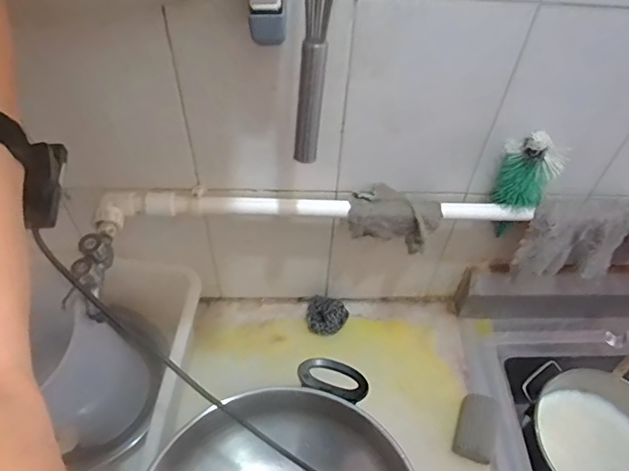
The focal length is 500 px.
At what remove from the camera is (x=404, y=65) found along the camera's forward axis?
22.60 inches

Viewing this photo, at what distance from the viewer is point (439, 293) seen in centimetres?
99.2

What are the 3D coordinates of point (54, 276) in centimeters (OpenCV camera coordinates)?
(-37.8, 6.0, 76.2)

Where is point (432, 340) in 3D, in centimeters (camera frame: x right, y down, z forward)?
(22.0, 19.6, 92.7)

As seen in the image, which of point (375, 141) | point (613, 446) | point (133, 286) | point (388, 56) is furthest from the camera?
point (613, 446)

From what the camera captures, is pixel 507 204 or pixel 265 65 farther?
pixel 507 204

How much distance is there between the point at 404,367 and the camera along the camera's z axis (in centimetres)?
86.5

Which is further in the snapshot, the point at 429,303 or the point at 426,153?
the point at 429,303

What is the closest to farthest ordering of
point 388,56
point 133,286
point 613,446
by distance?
point 388,56 → point 133,286 → point 613,446

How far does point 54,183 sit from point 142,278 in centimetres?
48.9

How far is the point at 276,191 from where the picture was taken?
2.422ft

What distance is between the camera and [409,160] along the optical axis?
27.37 inches

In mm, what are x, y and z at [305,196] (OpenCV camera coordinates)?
(-13, -59, 750)

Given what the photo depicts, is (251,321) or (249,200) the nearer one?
(249,200)

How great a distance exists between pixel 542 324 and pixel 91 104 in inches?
33.97

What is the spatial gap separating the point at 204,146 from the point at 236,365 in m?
0.39

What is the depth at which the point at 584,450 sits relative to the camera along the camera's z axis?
0.97 metres

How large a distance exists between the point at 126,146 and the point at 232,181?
0.14 m

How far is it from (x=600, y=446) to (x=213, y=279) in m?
0.82

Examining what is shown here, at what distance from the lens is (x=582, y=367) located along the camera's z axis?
95.4 centimetres

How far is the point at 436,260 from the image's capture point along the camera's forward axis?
89.5 centimetres

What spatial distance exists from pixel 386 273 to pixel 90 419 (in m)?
0.52

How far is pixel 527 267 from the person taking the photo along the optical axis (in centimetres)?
79.0
